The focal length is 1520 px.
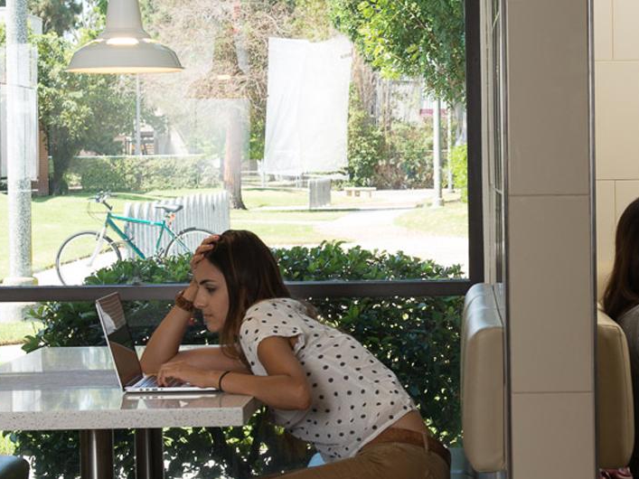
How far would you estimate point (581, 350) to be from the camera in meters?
2.98

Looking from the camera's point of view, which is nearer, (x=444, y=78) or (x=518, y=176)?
(x=518, y=176)

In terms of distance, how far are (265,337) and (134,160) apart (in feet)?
4.60

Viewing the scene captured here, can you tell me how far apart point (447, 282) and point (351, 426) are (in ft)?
4.17

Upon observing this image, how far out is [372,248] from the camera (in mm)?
4583

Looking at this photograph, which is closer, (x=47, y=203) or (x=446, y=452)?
(x=446, y=452)

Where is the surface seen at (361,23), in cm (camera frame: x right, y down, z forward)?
(12, -64, 453)

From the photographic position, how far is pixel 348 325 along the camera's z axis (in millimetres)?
4539

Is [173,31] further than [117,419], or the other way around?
[173,31]

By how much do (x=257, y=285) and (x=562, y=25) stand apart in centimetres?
105

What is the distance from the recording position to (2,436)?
15.4 ft

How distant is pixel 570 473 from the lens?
3001 millimetres

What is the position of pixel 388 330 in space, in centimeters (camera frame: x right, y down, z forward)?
(21, 27, 455)

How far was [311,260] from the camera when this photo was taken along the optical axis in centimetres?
458

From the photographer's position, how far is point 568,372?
9.82 ft

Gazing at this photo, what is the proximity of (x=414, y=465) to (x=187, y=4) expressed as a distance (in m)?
1.88

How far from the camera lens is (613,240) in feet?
17.8

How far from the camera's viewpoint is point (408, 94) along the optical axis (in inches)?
179

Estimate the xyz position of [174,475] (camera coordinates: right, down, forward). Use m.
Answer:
(-0.43, 0.70, 4.58)

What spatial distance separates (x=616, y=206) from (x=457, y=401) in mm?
1223

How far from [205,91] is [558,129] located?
5.97 feet
